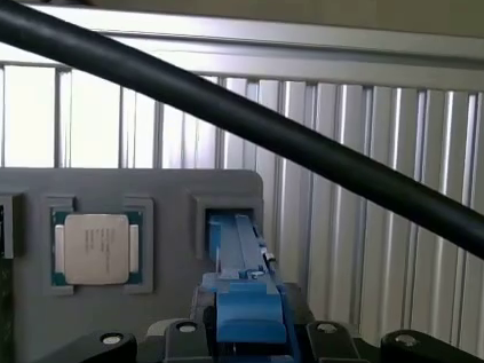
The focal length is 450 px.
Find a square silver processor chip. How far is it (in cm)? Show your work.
Location: (95, 257)
Edge pixels: (96, 214), (96, 284)
Size in the image = 284 − 214 = 70 px
Actual size ≈ 4.2 cm
Distance = focal length × actual size / size in the image = 450 × 4.2 / 70 = 27.0 cm
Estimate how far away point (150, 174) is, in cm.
28.2
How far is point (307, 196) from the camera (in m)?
0.30
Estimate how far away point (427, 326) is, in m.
0.32
